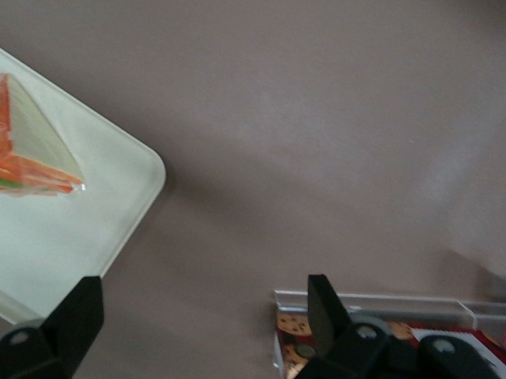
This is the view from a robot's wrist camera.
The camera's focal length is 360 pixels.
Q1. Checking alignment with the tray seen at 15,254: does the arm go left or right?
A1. Left

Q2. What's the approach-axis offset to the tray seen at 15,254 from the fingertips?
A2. 26.0 cm

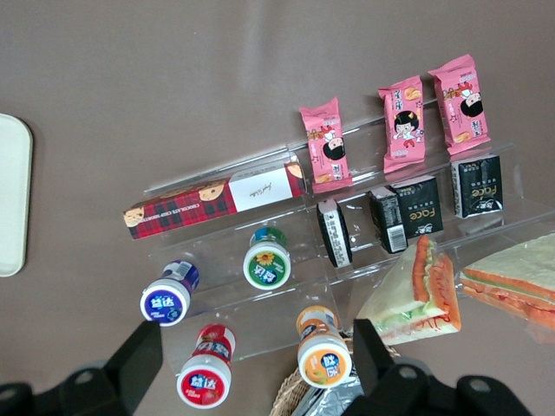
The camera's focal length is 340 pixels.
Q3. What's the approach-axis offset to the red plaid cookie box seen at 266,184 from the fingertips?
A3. 27.4 cm

